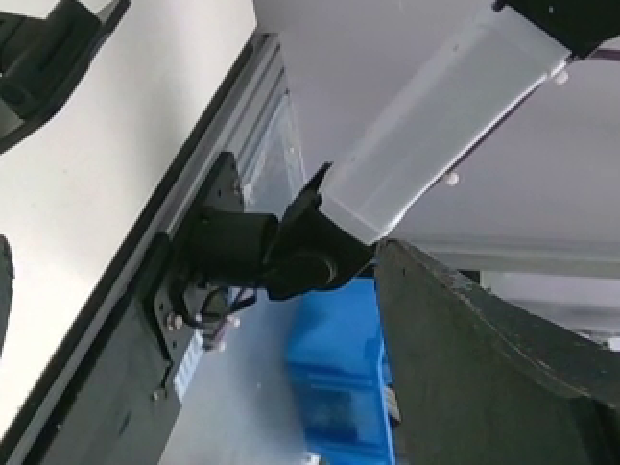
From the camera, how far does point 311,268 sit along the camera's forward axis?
566 mm

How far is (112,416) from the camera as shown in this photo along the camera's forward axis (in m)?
0.502

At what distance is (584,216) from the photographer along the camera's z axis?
2.997 feet

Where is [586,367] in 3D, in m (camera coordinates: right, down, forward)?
(0.030, 0.015, 0.089)

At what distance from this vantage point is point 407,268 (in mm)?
130

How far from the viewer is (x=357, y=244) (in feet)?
1.826

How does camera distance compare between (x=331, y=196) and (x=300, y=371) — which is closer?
(x=331, y=196)

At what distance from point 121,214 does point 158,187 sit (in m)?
0.061

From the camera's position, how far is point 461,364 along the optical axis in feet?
0.344

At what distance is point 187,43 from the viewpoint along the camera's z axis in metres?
0.596

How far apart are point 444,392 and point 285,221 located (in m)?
0.465

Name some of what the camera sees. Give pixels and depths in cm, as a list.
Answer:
- blue bin (340, 366): 89.0 cm

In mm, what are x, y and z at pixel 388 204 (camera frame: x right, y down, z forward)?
(52, -20, 530)

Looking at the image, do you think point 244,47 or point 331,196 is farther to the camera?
point 244,47

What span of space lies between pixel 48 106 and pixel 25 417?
0.817ft

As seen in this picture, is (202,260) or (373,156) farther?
(202,260)

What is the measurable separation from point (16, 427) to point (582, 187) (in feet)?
2.253

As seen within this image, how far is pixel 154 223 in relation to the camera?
562 millimetres
